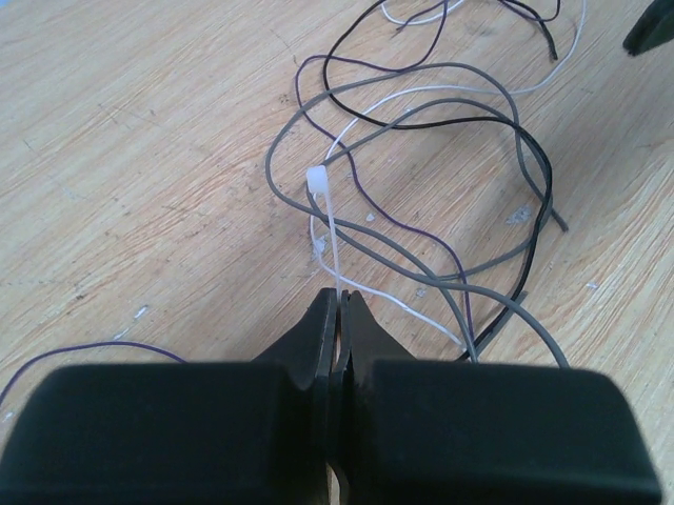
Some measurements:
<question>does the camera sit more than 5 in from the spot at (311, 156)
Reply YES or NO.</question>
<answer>YES</answer>
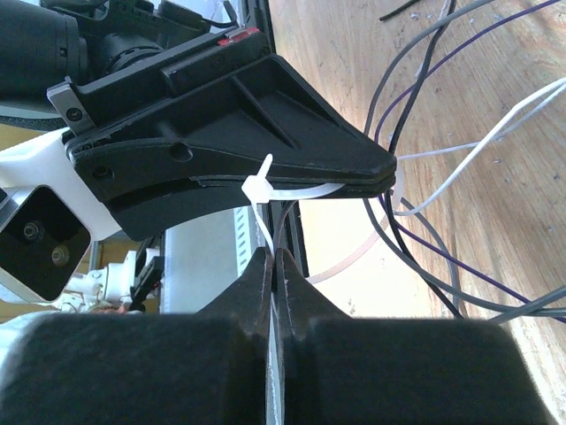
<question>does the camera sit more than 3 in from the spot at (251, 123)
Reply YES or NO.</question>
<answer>YES</answer>
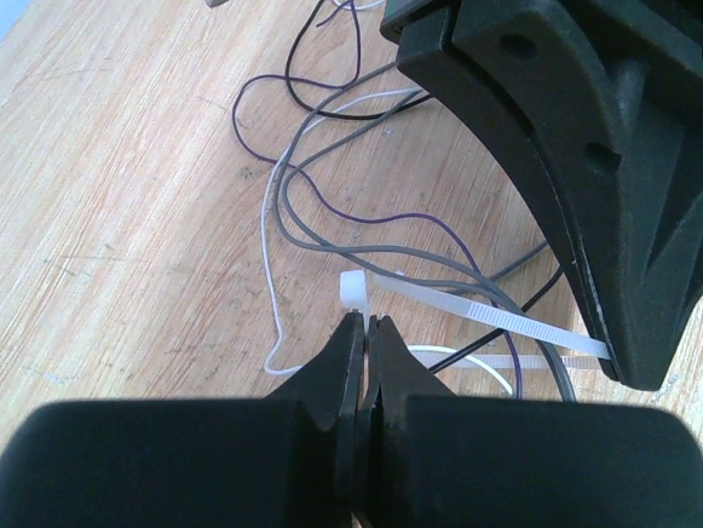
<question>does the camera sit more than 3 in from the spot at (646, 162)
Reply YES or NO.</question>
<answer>YES</answer>
